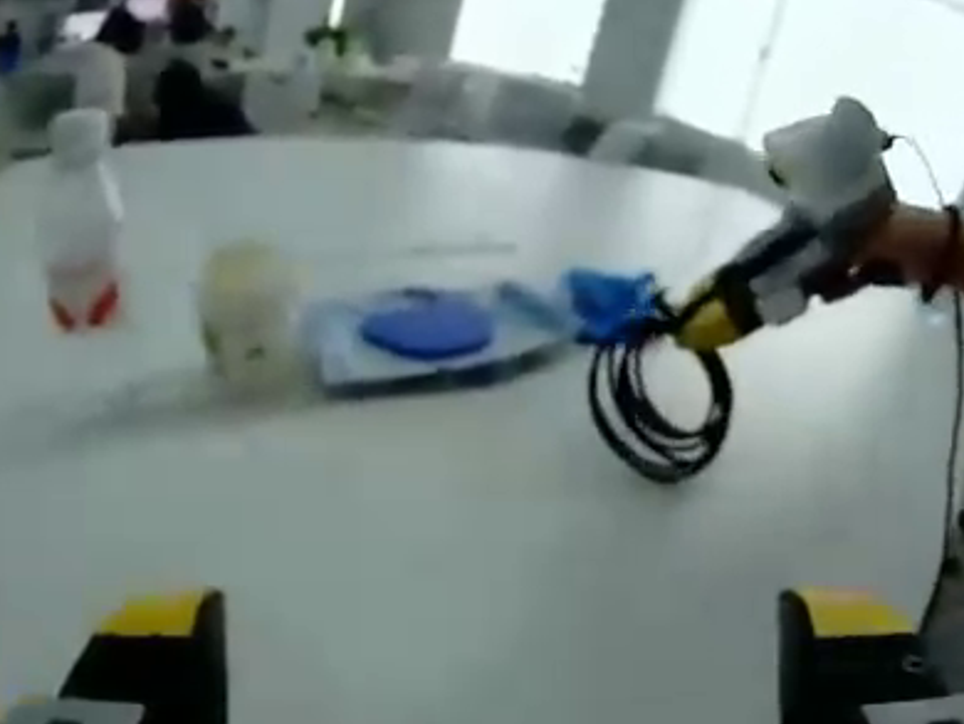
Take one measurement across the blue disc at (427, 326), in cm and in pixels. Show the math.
Actual size ≈ 10.2 cm
Edge pixels: (362, 326), (493, 326)
Apparent size = 493 - 362 = 131 px
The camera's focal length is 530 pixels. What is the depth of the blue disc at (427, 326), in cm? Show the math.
Distance = focal length * actual size / apparent size = 530 * 10.2 / 131 = 41.3 cm
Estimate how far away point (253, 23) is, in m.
4.07
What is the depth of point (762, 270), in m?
0.32
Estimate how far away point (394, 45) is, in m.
4.49
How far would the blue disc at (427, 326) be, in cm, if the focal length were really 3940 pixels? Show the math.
Distance = focal length * actual size / apparent size = 3940 * 10.2 / 131 = 306.8 cm
